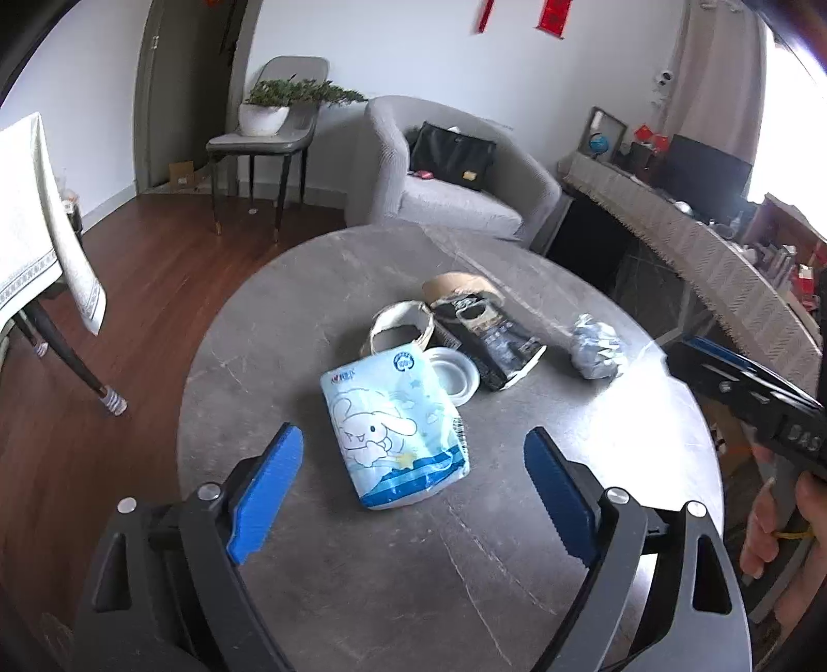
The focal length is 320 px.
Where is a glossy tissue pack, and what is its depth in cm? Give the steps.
Location: (396, 431)
Opposite edges: (340, 449), (453, 405)
Apparent size = sqrt((453 - 340)**2 + (449 - 405)**2) = 121 px
Real size ~ 5.8 cm
Depth = focal length * real size / apparent size = 320 * 5.8 / 121 = 15.3 cm
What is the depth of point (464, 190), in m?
1.117
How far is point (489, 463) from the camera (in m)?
0.164
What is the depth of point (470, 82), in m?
1.107
